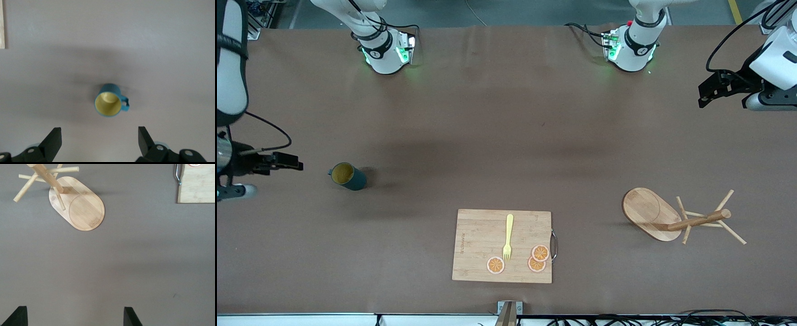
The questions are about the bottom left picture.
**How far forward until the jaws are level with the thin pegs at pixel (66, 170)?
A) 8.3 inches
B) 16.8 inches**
A

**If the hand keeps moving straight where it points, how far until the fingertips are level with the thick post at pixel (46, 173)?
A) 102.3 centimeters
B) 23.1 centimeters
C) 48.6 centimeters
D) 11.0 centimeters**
B

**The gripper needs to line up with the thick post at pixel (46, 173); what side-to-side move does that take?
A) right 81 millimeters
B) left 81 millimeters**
B

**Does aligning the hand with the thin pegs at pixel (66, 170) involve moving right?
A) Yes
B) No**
B

